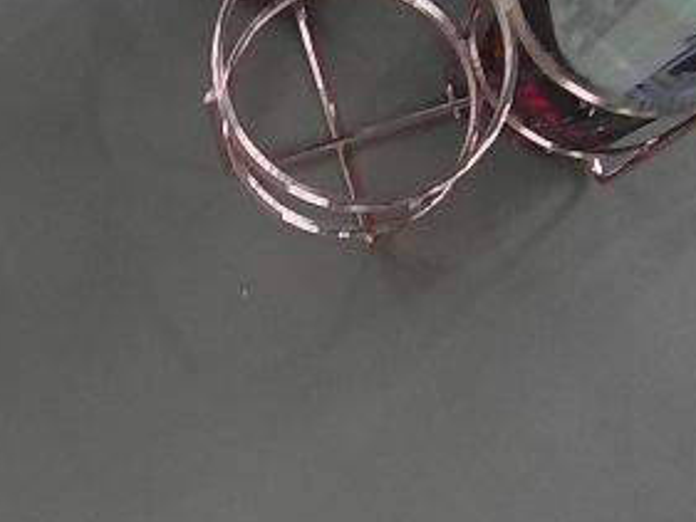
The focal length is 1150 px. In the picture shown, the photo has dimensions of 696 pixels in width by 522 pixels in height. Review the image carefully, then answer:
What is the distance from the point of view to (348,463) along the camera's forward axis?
42.2 cm

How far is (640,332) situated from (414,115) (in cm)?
11.4

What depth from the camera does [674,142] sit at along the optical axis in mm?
438

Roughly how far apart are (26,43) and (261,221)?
0.371 feet

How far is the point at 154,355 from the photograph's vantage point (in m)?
0.42

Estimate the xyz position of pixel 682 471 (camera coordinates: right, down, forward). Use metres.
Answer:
(0.119, 0.076, 0.430)

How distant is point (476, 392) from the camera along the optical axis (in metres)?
0.43

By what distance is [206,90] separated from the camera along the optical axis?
0.43 m

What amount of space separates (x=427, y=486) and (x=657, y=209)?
13.2cm

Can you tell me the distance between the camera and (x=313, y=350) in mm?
425

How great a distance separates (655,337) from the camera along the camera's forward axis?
434 millimetres

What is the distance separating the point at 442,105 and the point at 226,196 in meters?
0.09

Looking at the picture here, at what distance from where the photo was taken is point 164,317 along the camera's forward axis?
0.42 meters

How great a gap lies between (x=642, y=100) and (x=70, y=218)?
0.21m

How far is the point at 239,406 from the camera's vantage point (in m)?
0.42

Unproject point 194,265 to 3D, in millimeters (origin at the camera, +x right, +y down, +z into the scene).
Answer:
(-57, 2, 425)

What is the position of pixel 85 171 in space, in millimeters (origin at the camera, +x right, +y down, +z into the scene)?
(-99, -34, 426)

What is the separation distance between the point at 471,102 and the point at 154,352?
0.484ft
